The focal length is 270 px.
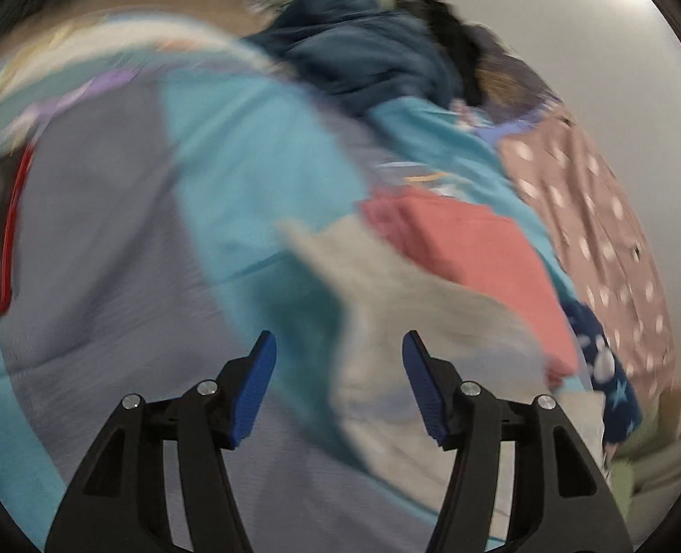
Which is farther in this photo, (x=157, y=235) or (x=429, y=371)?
(x=157, y=235)

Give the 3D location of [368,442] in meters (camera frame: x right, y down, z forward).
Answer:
(0.017, 0.105, 0.151)

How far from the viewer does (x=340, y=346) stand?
7.06 inches

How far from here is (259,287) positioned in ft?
0.627

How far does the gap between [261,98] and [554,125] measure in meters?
1.066

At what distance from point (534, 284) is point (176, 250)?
368 millimetres

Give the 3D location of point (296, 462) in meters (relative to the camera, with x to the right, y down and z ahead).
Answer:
(-0.026, 0.110, 0.133)

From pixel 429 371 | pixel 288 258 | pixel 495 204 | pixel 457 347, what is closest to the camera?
pixel 429 371

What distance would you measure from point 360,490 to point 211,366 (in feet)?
0.388

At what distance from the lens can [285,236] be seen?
0.221m

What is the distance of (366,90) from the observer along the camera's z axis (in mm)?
420

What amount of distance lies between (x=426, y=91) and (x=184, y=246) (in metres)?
0.548

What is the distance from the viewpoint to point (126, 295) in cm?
13.6

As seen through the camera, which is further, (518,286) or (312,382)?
(518,286)

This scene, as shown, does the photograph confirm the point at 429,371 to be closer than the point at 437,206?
Yes

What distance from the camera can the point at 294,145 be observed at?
292 millimetres

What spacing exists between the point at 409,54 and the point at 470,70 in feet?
1.517

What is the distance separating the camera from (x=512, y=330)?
17.8cm

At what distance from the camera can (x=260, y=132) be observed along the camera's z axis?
0.265 m

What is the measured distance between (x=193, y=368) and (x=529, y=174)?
0.964 m

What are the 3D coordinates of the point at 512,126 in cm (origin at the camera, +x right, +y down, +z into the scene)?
(61.5, -52.9, 72.6)

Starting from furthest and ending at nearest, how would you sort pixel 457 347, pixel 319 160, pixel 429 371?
pixel 319 160, pixel 457 347, pixel 429 371

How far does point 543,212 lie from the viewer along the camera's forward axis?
2.034 ft
